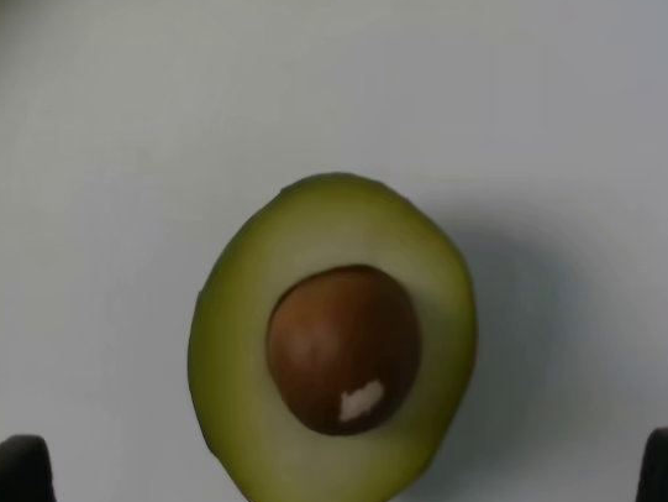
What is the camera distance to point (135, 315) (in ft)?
0.68

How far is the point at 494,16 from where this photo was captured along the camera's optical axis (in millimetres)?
189

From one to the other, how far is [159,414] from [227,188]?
68mm

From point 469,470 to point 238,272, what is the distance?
0.302 feet

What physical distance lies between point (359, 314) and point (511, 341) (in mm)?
63

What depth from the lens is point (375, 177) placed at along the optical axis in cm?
19.7

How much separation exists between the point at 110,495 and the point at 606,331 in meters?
0.15

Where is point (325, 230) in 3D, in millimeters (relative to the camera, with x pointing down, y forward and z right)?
(-4, 157, -2)

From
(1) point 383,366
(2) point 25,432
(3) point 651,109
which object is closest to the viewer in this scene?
(1) point 383,366

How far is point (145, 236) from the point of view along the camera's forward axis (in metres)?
0.20

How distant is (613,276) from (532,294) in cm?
2.0

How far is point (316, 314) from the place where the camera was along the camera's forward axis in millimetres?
154

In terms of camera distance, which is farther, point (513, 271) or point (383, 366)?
point (513, 271)

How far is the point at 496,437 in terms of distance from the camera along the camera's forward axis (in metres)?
0.20

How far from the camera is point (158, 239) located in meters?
0.20

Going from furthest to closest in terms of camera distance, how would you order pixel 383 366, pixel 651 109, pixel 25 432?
pixel 25 432 > pixel 651 109 > pixel 383 366

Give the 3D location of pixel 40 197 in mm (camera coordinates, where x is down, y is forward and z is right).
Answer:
(-15, 207, -82)

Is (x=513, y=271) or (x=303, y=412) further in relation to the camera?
(x=513, y=271)

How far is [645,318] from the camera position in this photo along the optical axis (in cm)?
19.4

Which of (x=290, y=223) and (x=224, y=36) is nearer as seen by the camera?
(x=290, y=223)

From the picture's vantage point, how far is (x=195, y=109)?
0.20 metres

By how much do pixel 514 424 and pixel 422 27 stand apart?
107 mm

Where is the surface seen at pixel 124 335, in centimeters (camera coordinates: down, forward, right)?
(2.4, 20.9, -5.9)
